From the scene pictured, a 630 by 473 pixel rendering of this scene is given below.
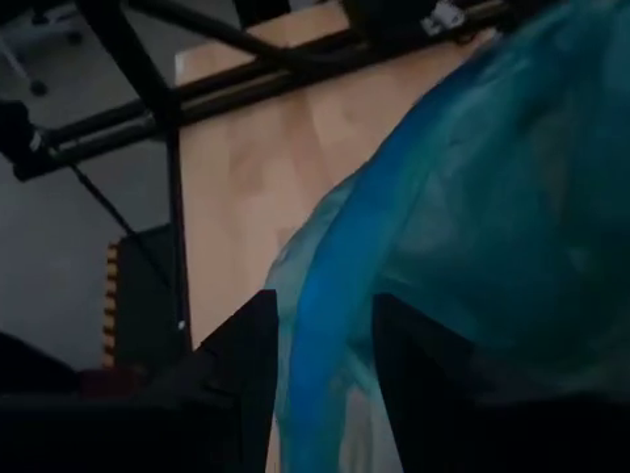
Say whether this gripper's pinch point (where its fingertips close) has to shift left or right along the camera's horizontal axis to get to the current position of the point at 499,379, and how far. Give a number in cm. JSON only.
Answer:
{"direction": "right", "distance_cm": 2.6}

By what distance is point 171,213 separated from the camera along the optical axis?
570 millimetres

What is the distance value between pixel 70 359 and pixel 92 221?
51.1 cm

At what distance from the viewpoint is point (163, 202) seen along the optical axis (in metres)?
1.46

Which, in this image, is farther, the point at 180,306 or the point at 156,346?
the point at 156,346

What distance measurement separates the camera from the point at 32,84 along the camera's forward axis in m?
2.01

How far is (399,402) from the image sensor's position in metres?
0.09

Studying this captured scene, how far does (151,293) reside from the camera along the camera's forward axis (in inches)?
49.63

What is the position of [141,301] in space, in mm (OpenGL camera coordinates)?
(-529, -198, -1256)

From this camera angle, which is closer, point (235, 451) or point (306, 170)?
point (235, 451)

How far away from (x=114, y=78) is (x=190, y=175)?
1712mm

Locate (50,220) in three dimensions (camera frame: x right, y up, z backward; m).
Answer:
(-1.011, 0.063, -1.545)

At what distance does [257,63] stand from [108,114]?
25.8 cm

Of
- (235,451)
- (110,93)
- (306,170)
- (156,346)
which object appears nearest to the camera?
(235,451)

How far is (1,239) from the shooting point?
1.54 metres

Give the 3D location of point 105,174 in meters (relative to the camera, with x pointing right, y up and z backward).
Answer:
(-0.807, 0.241, -1.580)

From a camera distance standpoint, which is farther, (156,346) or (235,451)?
(156,346)

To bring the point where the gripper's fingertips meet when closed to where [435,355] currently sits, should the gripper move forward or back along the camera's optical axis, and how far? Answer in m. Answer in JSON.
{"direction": "back", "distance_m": 0.037}

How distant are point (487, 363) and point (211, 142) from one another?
1.966ft

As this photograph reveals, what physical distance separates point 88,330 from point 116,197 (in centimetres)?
49.3

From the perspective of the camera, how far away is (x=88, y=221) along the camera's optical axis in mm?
1506

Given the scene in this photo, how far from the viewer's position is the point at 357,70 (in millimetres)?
633

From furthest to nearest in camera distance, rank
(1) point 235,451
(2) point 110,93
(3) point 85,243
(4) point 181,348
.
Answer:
(2) point 110,93
(3) point 85,243
(4) point 181,348
(1) point 235,451

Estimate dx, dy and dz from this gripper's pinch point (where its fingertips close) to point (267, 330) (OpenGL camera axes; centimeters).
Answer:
(-1.1, 0.0, 2.5)

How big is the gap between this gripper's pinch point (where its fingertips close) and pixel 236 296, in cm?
39.9

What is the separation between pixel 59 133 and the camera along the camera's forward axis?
2.185 ft

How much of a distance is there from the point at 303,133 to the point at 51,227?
1.35 meters
